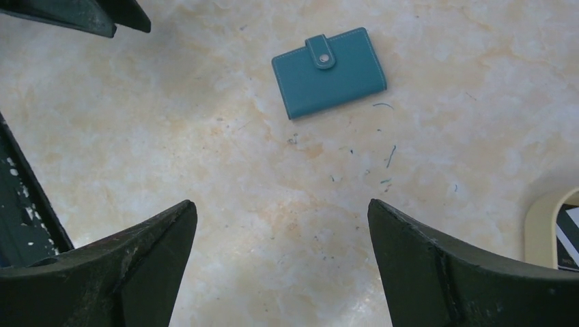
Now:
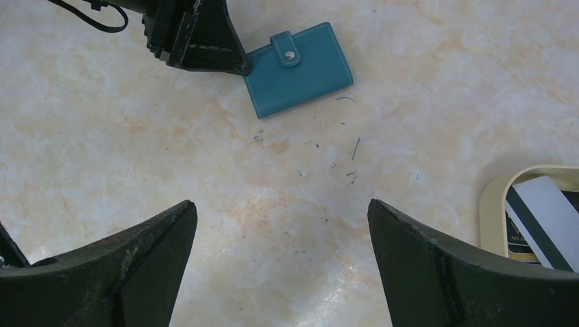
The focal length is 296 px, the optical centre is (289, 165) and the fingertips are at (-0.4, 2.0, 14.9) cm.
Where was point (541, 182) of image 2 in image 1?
out of view
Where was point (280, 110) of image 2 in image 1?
[312, 112]
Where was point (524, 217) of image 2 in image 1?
[576, 240]
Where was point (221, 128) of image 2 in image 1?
[256, 130]
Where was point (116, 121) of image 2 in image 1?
[158, 119]
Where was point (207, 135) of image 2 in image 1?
[242, 136]
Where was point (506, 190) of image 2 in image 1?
[558, 208]
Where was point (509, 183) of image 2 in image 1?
[562, 200]
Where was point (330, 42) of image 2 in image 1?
[365, 47]
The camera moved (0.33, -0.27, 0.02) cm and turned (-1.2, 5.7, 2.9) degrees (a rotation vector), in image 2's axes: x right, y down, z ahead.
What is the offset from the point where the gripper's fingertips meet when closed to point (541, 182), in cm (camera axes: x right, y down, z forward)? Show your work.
In image 1: out of view, so can't triangulate
Depth: about 25.5 cm
Right of the camera: about 22.0 cm
Down from the camera: about 1.5 cm
From the fingertips = (right, down, depth) - fingertips = (22.0, 1.5, 25.5) - (-0.4, 2.0, 14.9) = (22.4, -0.5, 10.6) cm
Is that point where the fingertips would close? no
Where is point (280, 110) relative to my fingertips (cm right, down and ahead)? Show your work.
In image 1: (312, 112)
Lens distortion: small
Corrected for the turn = (312, 112) rotated by (1.2, -5.7, -2.9) degrees = (280, 105)
Shift in y = 105 - 110 = -5 px, too small to triangulate
Depth: about 30.7 cm
Right of the camera = (x - centre x) * depth / focal length = (280 - 289) * 30.7 / 296 = -0.9 cm
Down from the camera = (y - centre y) * depth / focal length = (110 - 165) * 30.7 / 296 = -5.7 cm
From the fingertips = (right, down, depth) - fingertips = (-0.9, -5.7, 30.7) - (-0.4, 2.0, 14.9) = (-0.5, -7.7, 15.8) cm
Is that point where the fingertips would close? no
